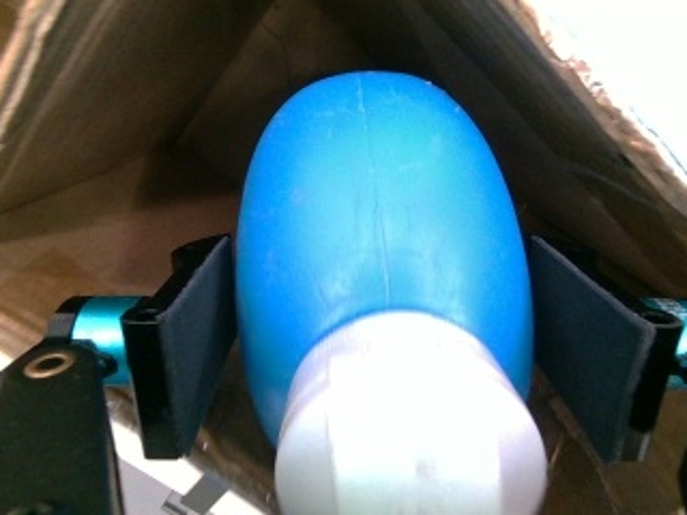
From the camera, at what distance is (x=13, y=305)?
84 millimetres

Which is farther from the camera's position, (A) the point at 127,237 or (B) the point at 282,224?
(A) the point at 127,237

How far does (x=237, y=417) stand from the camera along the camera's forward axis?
9.0 cm

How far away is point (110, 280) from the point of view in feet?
0.36

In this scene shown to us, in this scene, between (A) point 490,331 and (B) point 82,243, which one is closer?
(A) point 490,331

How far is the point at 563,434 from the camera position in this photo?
137 mm

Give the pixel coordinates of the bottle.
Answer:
(381, 234)

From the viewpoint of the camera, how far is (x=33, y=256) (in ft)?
0.32

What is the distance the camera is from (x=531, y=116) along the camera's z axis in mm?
96

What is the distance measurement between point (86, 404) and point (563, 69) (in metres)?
0.08

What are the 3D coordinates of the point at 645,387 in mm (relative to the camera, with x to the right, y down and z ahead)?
(44, 19, 69)

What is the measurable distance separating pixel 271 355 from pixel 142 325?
0.068ft

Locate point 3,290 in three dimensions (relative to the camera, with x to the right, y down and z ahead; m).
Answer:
(-0.063, 0.006, 0.085)

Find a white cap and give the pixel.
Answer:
[406,428]

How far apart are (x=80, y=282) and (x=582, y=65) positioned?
0.10 m

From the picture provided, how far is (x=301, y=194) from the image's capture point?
0.08m

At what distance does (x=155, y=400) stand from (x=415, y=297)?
0.04m

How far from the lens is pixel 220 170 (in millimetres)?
234

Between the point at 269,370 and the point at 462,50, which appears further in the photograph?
the point at 462,50
